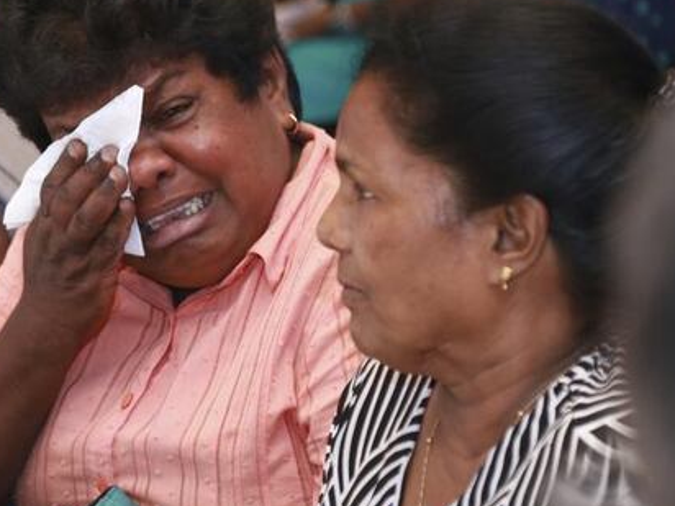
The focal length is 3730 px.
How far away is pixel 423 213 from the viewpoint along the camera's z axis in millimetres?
2913

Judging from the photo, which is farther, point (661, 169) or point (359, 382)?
point (359, 382)

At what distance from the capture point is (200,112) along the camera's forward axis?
151 inches

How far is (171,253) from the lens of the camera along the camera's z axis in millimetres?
3893

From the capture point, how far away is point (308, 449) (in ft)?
12.2

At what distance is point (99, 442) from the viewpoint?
12.8 ft

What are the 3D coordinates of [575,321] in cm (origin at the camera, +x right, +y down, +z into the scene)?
(19, 5, 295)

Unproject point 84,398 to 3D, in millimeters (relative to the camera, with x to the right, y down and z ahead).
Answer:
(-275, 158, 4039)

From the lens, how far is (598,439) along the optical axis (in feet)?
8.82

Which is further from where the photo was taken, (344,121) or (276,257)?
(276,257)

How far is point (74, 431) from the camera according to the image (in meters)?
3.99

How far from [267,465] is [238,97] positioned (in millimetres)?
417

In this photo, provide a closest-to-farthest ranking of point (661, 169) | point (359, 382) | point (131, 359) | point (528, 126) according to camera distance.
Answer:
point (661, 169) < point (528, 126) < point (359, 382) < point (131, 359)

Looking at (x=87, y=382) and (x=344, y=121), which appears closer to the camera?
(x=344, y=121)

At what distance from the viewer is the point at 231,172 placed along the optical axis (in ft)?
12.6

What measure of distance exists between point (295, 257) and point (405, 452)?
0.65m

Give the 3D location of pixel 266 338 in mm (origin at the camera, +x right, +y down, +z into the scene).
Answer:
(-72, 87, 3784)

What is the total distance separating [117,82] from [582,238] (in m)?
1.05

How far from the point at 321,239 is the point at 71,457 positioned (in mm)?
935

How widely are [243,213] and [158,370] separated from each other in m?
0.20

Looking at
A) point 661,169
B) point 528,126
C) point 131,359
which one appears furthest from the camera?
point 131,359

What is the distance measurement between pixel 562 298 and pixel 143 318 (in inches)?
46.6

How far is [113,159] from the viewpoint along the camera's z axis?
377 cm
